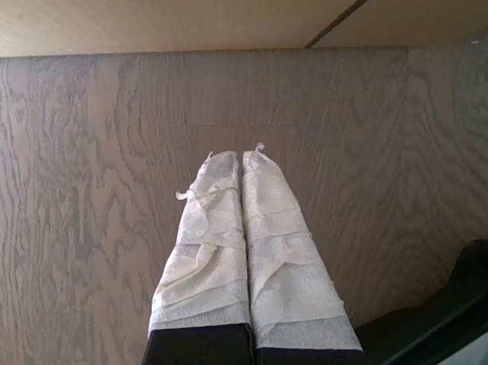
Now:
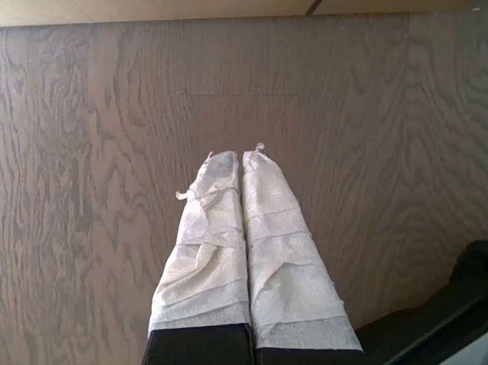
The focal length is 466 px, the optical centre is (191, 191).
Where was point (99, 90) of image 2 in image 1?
[99, 120]
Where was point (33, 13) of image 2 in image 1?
[33, 48]
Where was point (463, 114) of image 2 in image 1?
[461, 145]
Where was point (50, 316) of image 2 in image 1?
[50, 342]
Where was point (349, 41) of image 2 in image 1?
[348, 73]
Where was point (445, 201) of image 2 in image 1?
[442, 231]
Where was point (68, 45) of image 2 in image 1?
[68, 75]
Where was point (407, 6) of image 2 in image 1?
[406, 41]
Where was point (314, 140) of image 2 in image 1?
[313, 170]
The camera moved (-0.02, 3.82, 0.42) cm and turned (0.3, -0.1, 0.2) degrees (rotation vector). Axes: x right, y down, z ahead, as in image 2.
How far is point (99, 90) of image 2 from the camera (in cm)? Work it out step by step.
Match in image 1: (99, 120)
Lens distortion: small
Corrected for the turn = (99, 120) rotated by (-0.3, 0.1, -0.2) degrees = (100, 123)
Parallax in y = 123 - 90 = 33 px
Pixels from centre = 123 - 191 = -68 px
Depth = (focal length × move down - pixels from centre × move ahead) / parallax = (466 × 3.82 - (-68) × 0.42) / 33 = (1780.12 - (-28.56)) / 33 = 1808.68 / 33 = 54.8 cm
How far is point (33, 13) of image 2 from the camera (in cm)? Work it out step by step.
Match in image 1: (33, 48)
Lens distortion: small
Corrected for the turn = (33, 48) rotated by (-0.3, 0.1, -0.2) degrees = (34, 51)
Parallax in y = 51 - 13 = 38 px
Pixels from centre = 51 - 191 = -140 px
Depth = (focal length × move down - pixels from centre × move ahead) / parallax = (466 × 3.82 - (-140) × 0.42) / 38 = (1780.12 - (-58.8)) / 38 = 1838.92 / 38 = 48.4 cm
